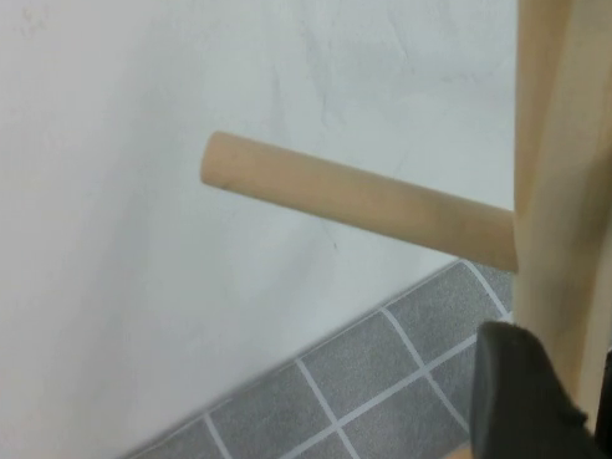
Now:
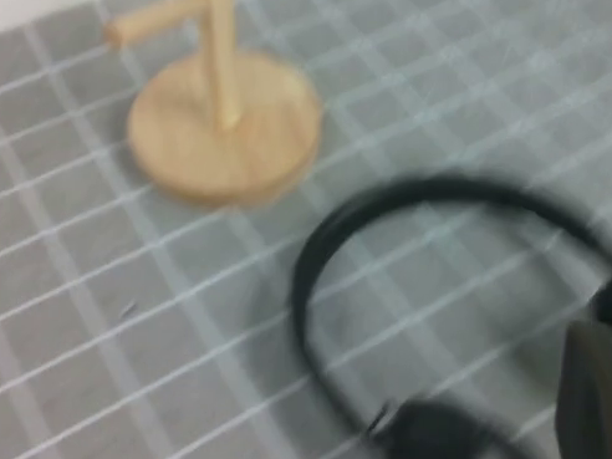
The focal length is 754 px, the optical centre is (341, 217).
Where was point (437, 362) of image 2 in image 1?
out of view
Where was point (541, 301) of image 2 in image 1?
out of view
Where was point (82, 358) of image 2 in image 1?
out of view
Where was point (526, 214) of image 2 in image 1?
out of view
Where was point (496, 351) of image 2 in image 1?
out of view
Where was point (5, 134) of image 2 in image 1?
out of view
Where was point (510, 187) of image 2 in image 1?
out of view
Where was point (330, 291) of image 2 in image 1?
out of view
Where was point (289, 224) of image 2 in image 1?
out of view
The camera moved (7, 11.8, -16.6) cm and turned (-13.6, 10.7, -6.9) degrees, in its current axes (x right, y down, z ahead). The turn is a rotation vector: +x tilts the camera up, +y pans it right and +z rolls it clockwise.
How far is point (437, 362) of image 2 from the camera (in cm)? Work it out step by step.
In image 1: out of view, so can't triangulate
Estimated depth ≈ 36.2 cm
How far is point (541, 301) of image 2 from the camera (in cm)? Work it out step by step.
In image 1: out of view, so can't triangulate
Estimated depth ≈ 38.0 cm
